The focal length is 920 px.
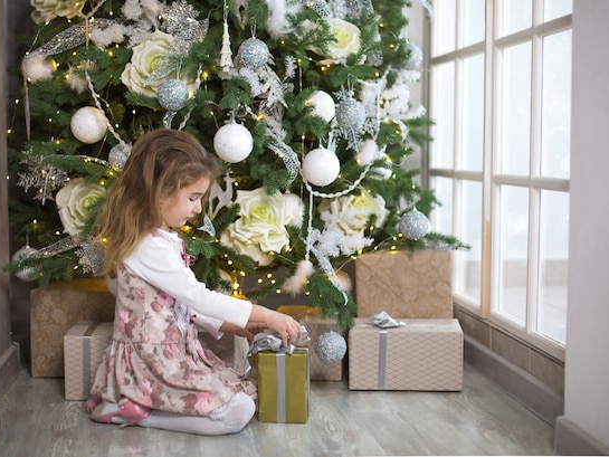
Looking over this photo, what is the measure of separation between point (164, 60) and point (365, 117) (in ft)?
2.61

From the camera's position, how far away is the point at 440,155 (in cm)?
436

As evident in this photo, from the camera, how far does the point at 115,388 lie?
3.06 m

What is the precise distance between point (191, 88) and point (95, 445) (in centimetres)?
131

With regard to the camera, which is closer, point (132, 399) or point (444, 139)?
point (132, 399)

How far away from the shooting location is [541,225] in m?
3.24

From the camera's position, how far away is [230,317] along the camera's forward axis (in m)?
2.92

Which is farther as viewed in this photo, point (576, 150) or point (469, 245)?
point (469, 245)

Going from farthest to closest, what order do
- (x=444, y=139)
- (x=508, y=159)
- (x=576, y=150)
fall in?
(x=444, y=139) > (x=508, y=159) > (x=576, y=150)

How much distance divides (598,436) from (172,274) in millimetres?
1361

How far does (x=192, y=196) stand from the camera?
2.98 meters

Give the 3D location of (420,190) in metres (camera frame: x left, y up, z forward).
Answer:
(-0.49, 0.16, 3.86)

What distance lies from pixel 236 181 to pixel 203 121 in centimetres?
27

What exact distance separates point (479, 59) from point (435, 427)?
63.3 inches

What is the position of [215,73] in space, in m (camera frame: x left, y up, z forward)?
(0.33, 0.58, 3.42)

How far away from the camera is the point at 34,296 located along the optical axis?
3.60m

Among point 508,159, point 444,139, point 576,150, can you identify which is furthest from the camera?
point 444,139

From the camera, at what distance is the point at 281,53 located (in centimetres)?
347

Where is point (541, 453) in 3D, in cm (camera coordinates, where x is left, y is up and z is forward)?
(-71, -68, 277)

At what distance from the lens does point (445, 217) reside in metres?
4.32

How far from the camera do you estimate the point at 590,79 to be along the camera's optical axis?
2.55m

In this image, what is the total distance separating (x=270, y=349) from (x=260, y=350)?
0.03 meters

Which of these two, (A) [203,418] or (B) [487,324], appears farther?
(B) [487,324]
